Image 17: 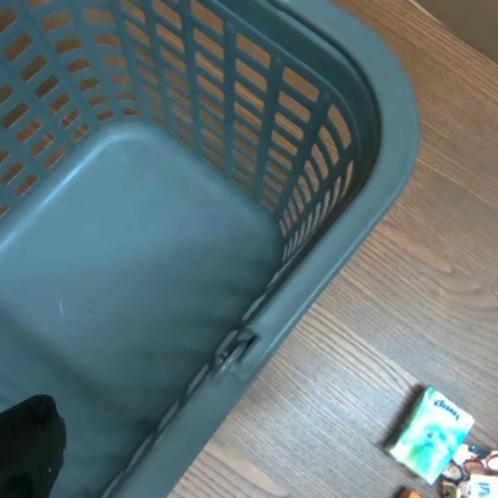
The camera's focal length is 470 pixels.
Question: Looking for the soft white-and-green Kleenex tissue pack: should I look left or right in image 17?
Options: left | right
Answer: right

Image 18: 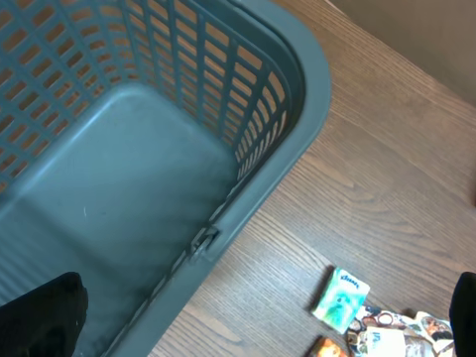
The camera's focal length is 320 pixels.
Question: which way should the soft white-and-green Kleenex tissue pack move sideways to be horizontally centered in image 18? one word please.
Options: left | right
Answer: left

